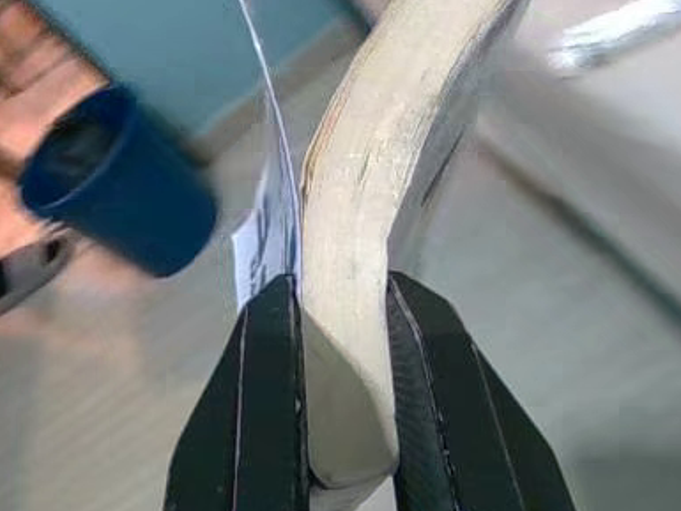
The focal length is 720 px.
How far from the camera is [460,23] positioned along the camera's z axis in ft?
0.40

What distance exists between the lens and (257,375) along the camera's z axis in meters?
0.08

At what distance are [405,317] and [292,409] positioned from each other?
2.0cm

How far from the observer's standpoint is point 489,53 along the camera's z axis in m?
0.13

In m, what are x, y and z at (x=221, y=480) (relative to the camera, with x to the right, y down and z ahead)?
(-0.011, 0.021, 0.070)

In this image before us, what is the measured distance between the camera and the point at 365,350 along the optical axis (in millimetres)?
92

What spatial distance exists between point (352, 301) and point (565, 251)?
88.0cm

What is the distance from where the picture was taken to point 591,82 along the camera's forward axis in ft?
1.54

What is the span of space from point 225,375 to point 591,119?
0.43 meters

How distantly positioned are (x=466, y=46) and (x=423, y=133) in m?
0.02

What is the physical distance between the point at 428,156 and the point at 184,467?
6.9cm

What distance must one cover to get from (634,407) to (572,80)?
51.3cm

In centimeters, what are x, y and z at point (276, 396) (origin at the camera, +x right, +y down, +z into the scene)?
(-0.7, 1.5, 7.7)

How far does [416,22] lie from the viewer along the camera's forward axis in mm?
123

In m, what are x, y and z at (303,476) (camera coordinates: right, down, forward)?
(-0.004, 0.021, 0.071)

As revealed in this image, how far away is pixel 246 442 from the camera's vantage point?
0.07 meters

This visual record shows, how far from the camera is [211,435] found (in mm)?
74

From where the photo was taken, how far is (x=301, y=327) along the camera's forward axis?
94 mm
